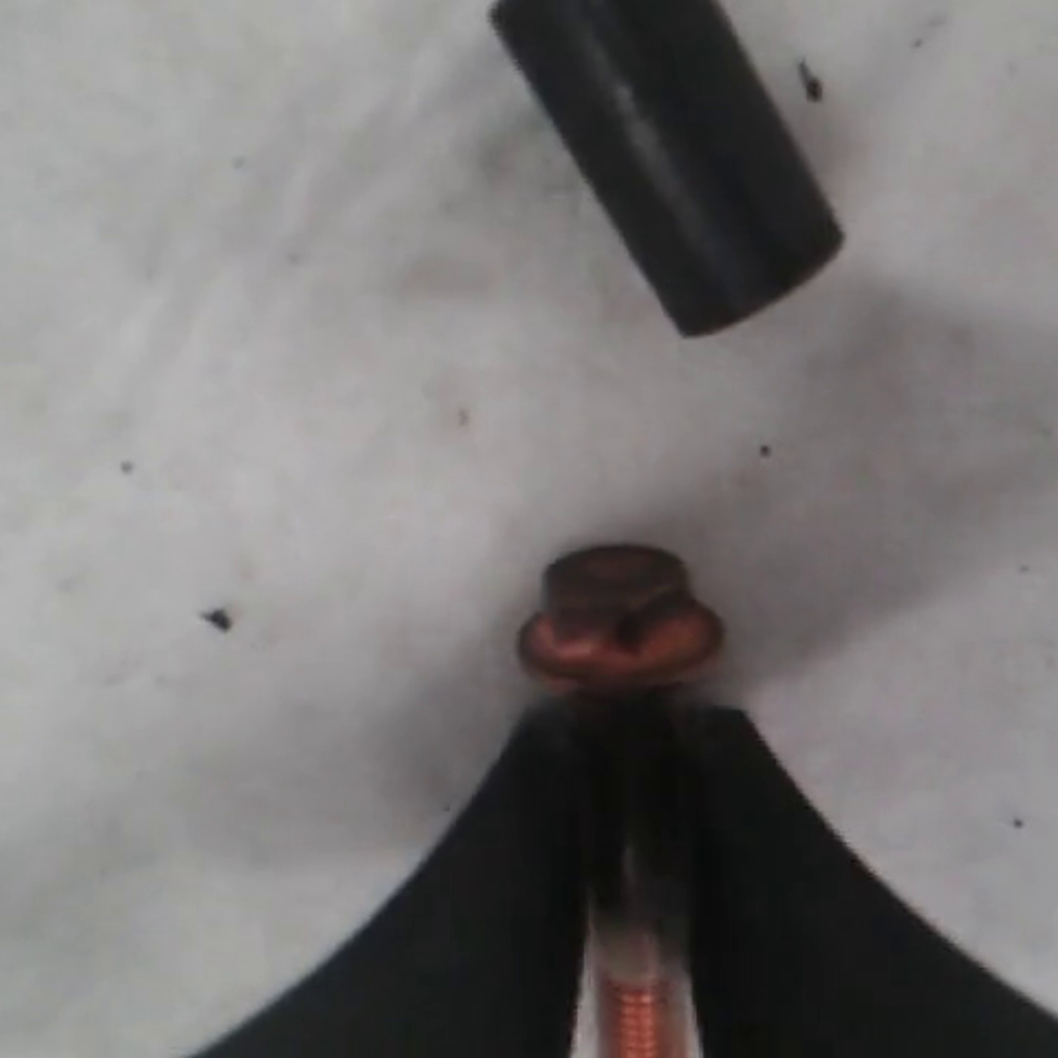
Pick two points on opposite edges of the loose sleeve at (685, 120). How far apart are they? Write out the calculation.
Real span ~ 1.8 cm
Endpoints: (589, 180), (756, 77)
Span in pixels = sqrt((756 - 589)**2 + (180 - 77)**2) = 196 px
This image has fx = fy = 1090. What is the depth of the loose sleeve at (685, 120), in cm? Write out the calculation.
Depth = focal length * real span / span in pixels = 1090 * 1.8 / 196 = 10.0 cm
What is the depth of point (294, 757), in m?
0.123
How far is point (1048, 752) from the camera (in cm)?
14.0
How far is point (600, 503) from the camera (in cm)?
12.3
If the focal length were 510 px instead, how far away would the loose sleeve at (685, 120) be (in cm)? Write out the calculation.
Depth = focal length * real span / span in pixels = 510 * 1.8 / 196 = 4.7 cm
